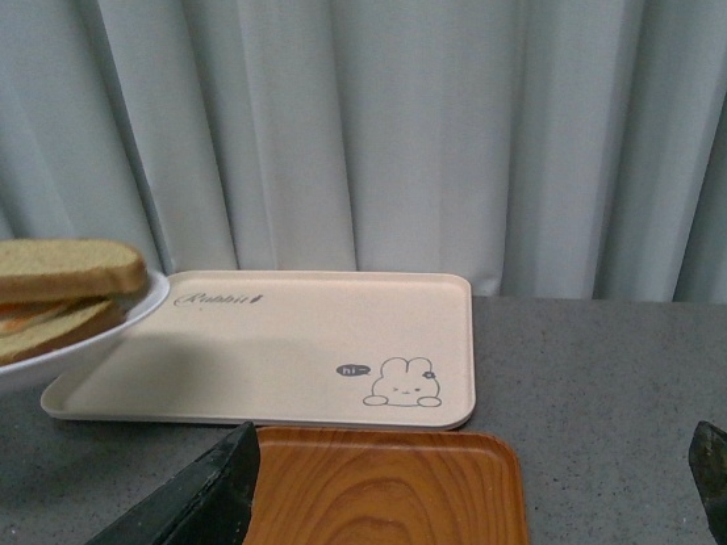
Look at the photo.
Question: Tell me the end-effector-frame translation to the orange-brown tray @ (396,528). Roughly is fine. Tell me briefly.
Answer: Shift 1 inch left, 9 inches down and 6 inches forward.

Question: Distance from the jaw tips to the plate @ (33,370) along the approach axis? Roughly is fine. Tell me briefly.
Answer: Approximately 7 inches.

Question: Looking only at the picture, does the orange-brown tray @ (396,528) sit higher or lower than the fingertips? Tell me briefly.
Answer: In the picture, the orange-brown tray @ (396,528) appears lower than the fingertips.

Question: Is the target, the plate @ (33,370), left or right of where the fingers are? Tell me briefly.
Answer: Should be left.

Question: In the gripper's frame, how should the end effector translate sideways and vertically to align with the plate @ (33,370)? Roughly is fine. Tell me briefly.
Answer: You'd move 9 inches left and 4 inches down.

